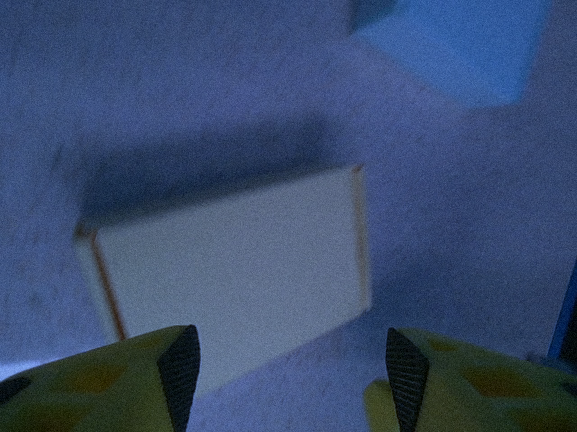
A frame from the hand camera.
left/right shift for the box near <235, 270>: 30 millimetres left
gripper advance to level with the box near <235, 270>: 80 millimetres
